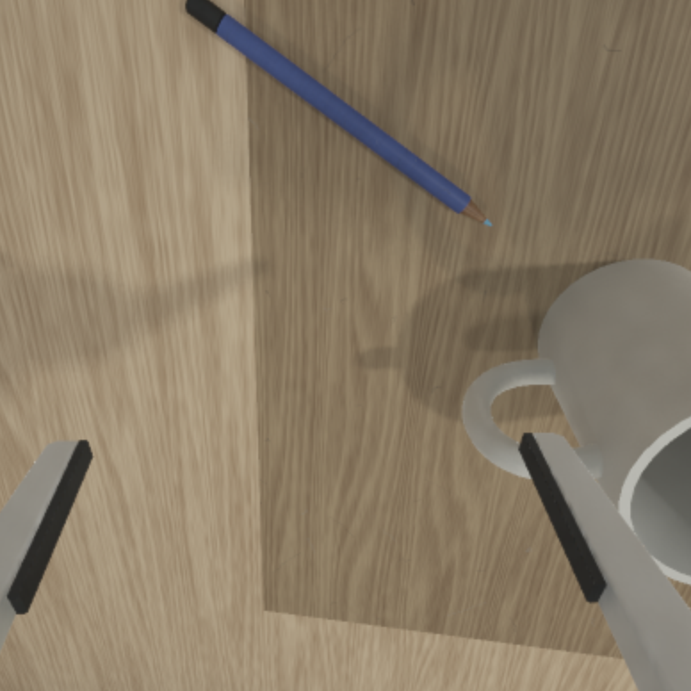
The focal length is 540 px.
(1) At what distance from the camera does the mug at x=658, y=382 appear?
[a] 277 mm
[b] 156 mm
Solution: [b] 156 mm
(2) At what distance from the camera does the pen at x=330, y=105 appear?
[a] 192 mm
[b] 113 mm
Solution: [a] 192 mm
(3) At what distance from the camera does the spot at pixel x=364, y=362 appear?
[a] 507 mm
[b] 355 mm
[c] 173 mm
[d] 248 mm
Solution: [d] 248 mm
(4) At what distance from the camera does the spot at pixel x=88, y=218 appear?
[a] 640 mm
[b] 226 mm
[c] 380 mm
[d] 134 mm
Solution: [b] 226 mm
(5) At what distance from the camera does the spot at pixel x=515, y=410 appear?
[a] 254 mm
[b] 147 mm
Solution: [a] 254 mm
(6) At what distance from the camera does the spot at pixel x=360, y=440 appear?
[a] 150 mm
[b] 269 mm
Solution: [b] 269 mm
